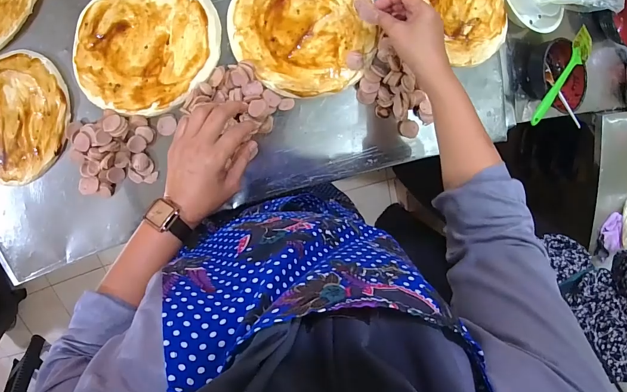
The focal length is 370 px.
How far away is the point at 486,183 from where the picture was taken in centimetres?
36.1

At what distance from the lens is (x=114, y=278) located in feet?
1.13

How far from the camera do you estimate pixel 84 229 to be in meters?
0.48

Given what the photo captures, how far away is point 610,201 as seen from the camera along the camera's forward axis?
74.0 cm

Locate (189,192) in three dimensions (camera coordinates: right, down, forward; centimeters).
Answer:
(-13.1, -0.6, 37.4)

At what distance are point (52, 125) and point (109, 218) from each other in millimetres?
170

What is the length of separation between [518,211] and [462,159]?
0.279ft

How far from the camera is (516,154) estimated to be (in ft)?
4.26

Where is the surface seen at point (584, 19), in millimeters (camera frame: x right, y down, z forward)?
(619, -435, 594)

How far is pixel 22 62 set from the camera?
14.84 inches

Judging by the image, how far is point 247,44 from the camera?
17.82 inches

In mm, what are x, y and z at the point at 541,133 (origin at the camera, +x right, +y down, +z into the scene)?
(875, -272, 1200)

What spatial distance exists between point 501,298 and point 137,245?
0.36 metres

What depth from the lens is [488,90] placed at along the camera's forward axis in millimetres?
555

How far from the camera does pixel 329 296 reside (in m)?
0.20
